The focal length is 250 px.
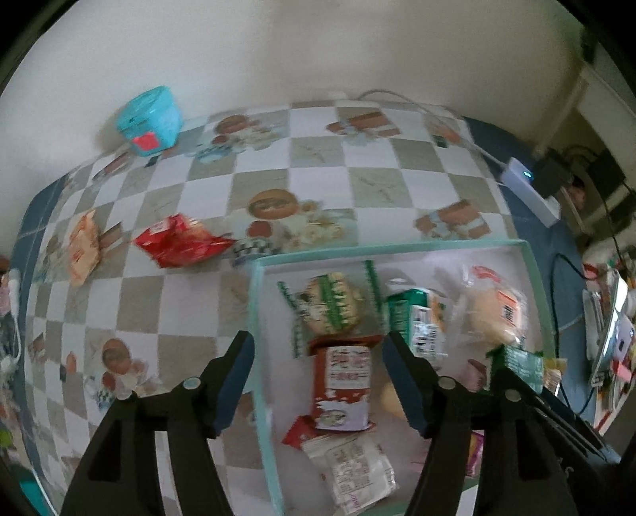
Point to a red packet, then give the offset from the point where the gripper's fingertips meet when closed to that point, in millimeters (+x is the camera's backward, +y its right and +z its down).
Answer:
(180, 244), offset (-46, -111, -58)

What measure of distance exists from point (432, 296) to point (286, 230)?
5.78 inches

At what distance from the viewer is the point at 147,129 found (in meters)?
0.235

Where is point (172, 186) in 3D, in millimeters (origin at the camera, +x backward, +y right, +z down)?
(-260, -186, -111)

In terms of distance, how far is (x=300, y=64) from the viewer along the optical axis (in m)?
0.258

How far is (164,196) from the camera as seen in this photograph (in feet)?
0.837

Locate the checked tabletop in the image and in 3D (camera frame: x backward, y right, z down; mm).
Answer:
(318, 167), at (-265, 1, -123)

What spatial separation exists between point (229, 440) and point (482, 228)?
1.132ft

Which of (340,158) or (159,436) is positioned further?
(340,158)

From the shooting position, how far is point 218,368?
0.082 metres

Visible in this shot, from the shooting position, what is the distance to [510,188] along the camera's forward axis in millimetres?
265

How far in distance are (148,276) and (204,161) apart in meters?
0.164

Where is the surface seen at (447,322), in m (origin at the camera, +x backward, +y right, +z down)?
(-0.181, 0.109, 0.041)

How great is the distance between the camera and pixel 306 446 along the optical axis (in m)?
0.150

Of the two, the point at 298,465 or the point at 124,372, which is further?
the point at 124,372

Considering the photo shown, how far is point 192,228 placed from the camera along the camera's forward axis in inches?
6.95

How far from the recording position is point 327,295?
189 mm

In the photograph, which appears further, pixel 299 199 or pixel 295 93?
pixel 295 93

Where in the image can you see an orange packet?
(83,247)

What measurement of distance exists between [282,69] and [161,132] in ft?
0.651
